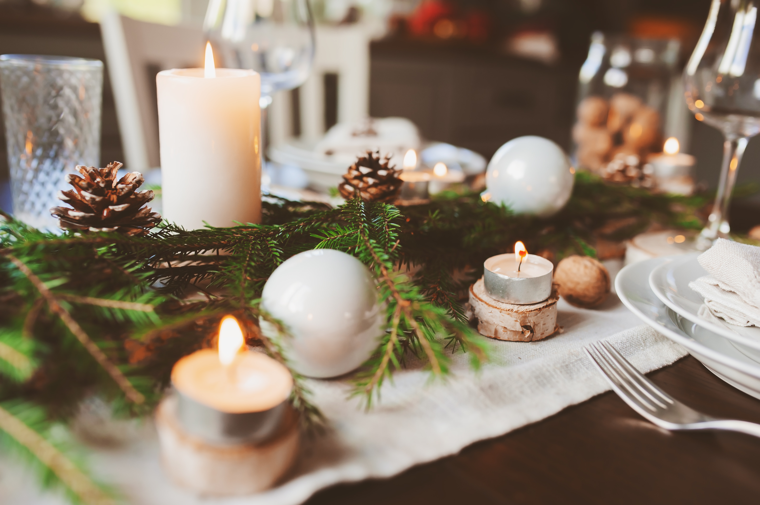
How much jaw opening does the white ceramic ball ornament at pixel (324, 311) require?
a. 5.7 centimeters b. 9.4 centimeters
a

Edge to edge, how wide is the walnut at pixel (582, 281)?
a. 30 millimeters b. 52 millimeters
a

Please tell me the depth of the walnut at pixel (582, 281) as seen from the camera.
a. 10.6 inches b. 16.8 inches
b

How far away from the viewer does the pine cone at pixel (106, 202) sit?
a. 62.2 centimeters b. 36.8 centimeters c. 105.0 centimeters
b

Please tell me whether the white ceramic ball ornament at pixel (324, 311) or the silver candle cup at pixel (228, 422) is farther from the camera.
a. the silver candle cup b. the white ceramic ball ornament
b

